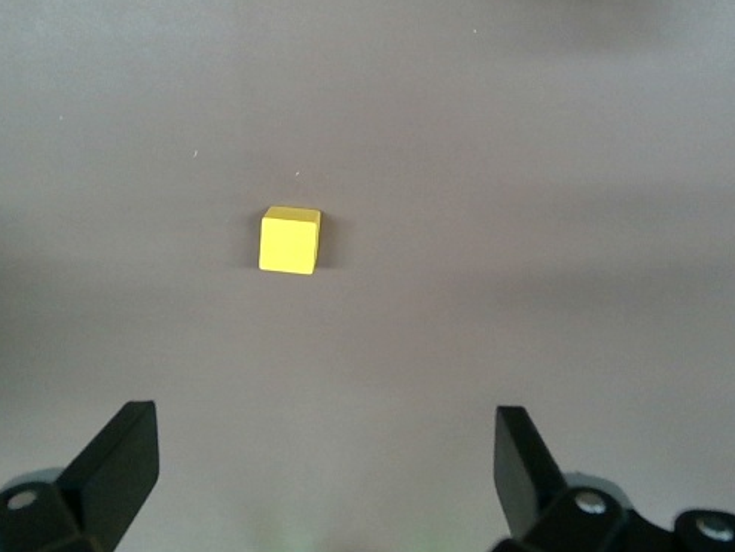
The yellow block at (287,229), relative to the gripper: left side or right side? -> That's left.
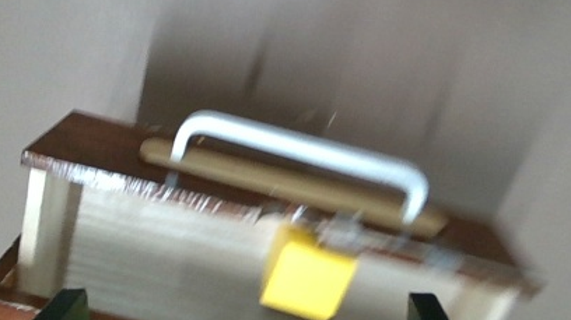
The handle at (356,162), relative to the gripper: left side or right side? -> That's right.
